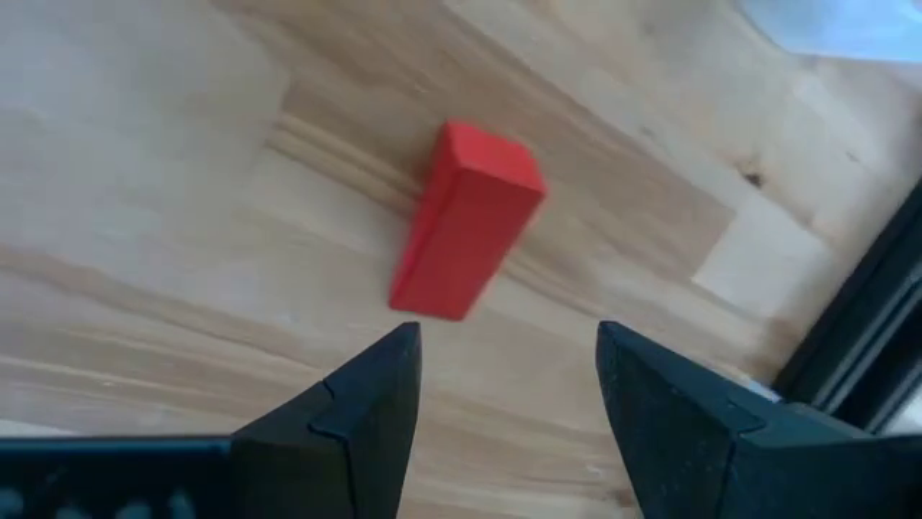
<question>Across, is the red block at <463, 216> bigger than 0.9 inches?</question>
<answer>Yes</answer>
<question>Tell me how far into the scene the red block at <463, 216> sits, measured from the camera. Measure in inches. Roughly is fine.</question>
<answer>~6 inches</answer>
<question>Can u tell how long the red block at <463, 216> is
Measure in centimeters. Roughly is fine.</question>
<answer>~6 centimeters</answer>
